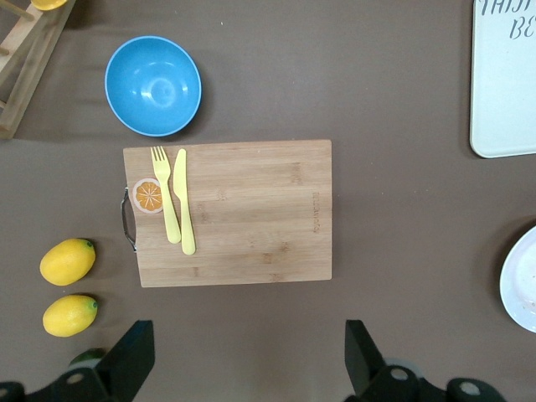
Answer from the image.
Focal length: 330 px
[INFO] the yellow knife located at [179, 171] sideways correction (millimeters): 134 left
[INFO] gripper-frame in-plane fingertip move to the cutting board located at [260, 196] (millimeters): 8 left; 44 up
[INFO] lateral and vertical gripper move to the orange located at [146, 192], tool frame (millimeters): 189 left; 51 up
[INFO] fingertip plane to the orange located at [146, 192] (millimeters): 358
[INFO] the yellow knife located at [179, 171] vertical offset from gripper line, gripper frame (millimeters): 84 up
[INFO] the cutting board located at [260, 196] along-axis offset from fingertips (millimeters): 365
